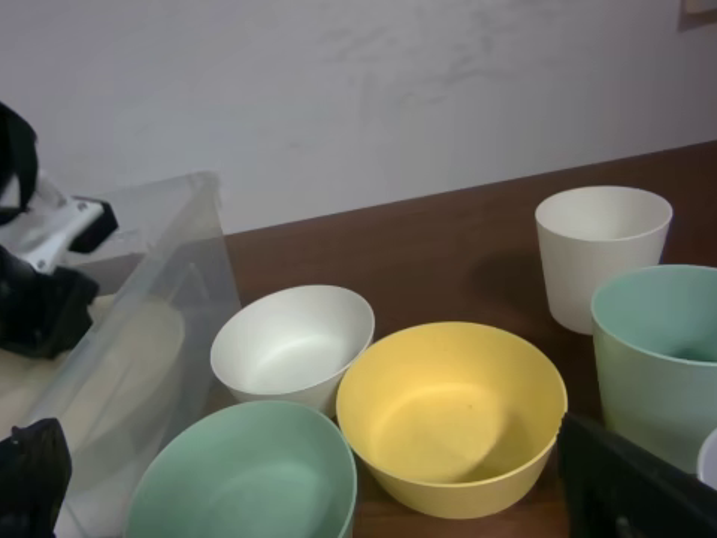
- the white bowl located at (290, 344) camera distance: 0.402 metres
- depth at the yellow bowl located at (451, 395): 0.316 metres
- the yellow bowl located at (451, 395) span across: 0.117 metres
